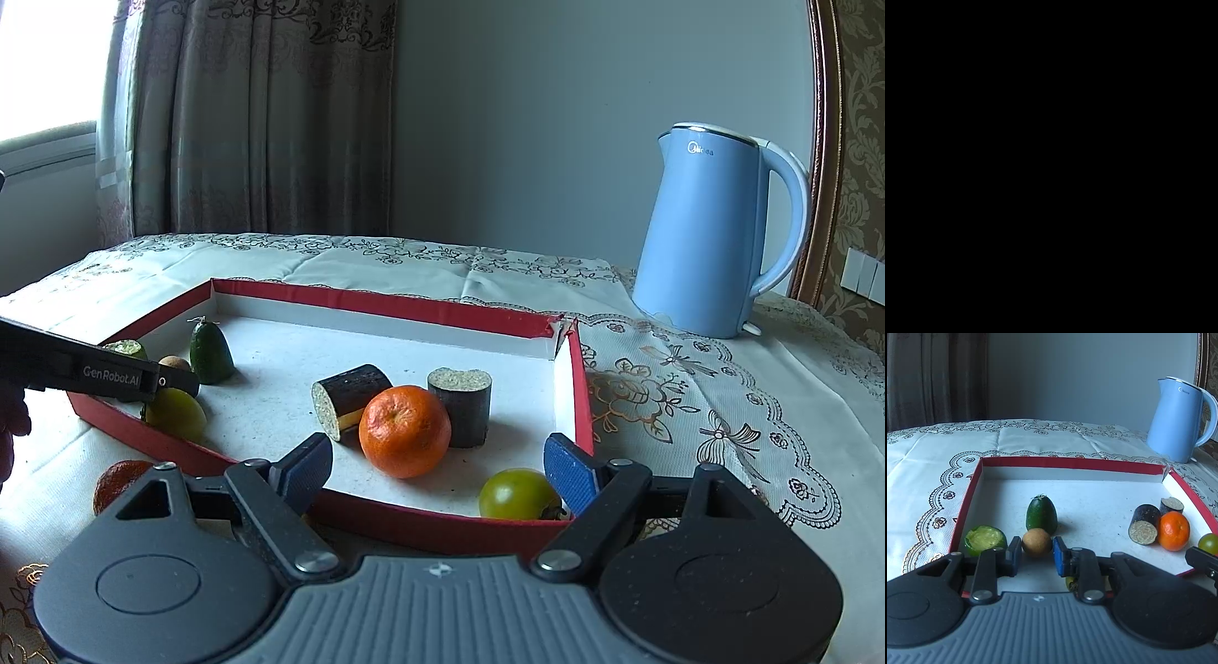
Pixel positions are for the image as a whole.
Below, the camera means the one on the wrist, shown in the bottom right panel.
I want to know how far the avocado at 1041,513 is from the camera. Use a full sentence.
From the viewpoint of this photo, the avocado at 1041,513 is 175mm away.
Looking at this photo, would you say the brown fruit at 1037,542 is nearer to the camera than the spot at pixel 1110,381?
Yes.
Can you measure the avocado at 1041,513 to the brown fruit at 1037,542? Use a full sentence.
The vector from the avocado at 1041,513 to the brown fruit at 1037,542 has a length of 35mm.
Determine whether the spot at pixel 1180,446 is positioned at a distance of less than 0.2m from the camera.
No.
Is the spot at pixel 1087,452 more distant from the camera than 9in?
Yes.
